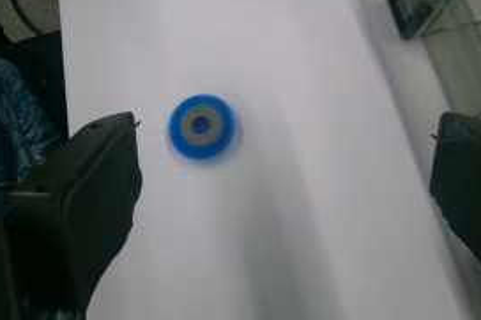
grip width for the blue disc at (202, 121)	0.028m
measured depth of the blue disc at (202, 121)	0.166m
